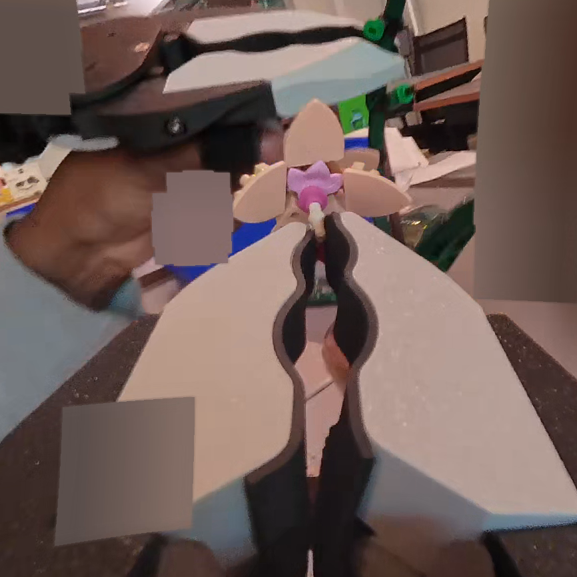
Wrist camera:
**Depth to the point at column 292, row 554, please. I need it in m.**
0.221 m

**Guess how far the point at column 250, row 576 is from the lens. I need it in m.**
0.201 m

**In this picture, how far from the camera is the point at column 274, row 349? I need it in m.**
0.087 m

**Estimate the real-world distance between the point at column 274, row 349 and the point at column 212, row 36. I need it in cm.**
18.4 cm

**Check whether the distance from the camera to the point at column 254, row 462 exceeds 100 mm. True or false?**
False

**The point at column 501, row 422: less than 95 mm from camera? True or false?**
True

